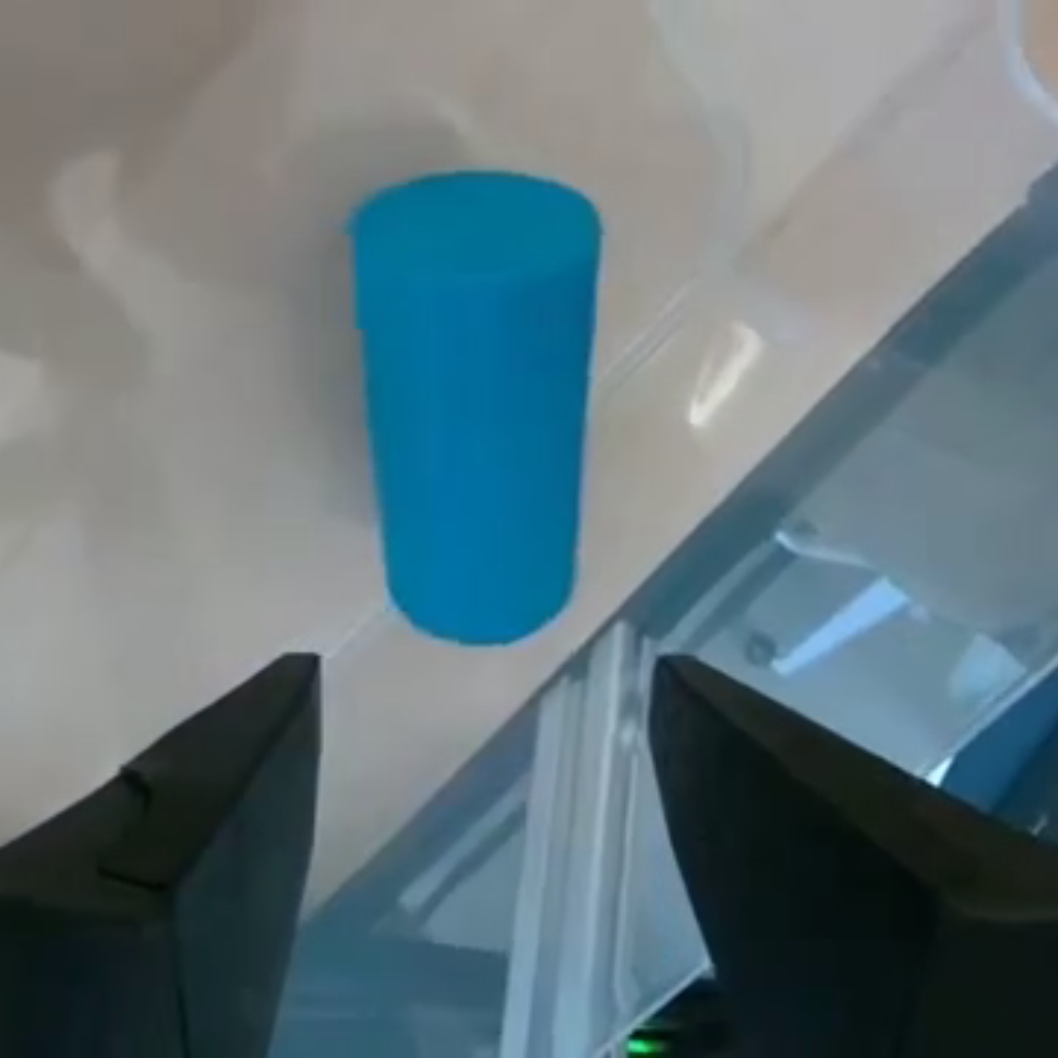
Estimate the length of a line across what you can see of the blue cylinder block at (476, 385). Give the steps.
Physical size ≈ 7.6 cm
Endpoints: (476, 171), (476, 645)
Size in the image = 645 - 171 = 474 px
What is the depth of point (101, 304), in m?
0.131
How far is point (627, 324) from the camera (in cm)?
17.4
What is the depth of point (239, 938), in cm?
7.0
